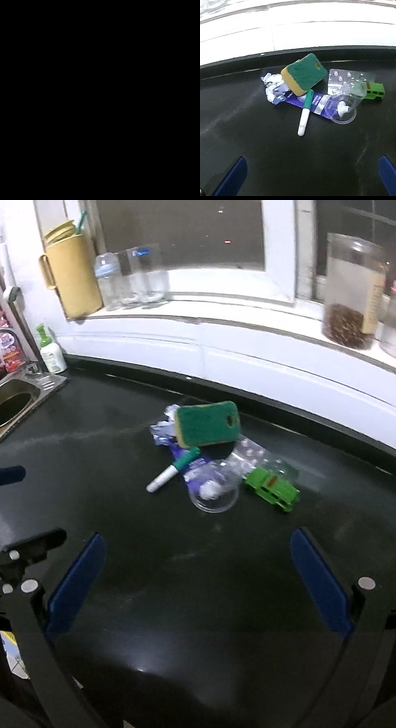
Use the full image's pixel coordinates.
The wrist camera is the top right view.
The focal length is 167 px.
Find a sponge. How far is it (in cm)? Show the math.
Position in the image: (304, 76)
Edges: (294, 62), (313, 87)
Size in the image = √((313 - 294)² + (87 - 62)²) = 31 px
Physical size ≈ 6.4 cm
Distance from the camera = focal length · physical size / size in the image = 167 · 6.4 / 31 = 34.5 cm
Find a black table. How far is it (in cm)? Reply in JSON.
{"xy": [338, 151], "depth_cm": 28.2}
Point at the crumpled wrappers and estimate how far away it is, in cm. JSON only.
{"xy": [274, 90], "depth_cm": 31.5}
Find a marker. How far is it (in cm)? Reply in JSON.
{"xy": [304, 116], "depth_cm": 31.3}
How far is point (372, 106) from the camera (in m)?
0.345
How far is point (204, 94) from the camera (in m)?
0.383
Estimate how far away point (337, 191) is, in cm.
23.7
